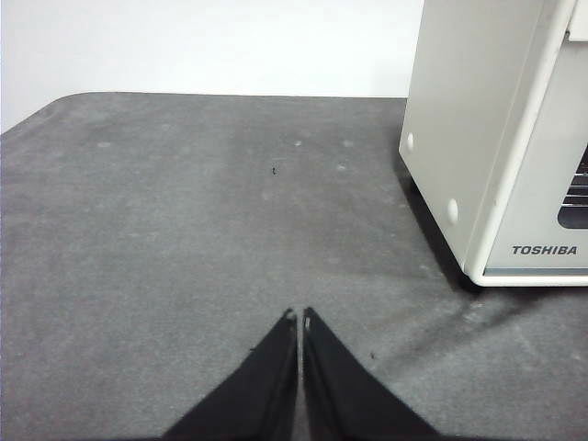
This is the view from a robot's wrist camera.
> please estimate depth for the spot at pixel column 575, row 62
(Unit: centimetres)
Roughly 19.7 cm.
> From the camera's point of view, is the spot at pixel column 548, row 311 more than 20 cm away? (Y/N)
Y
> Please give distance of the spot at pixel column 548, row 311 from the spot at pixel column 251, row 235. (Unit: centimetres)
Somewhere around 23.0 cm.
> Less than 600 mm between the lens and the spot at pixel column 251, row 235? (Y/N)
Y
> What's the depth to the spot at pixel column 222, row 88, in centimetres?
Estimated at 68.1 cm.
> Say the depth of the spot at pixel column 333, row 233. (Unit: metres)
0.364 m, roughly.
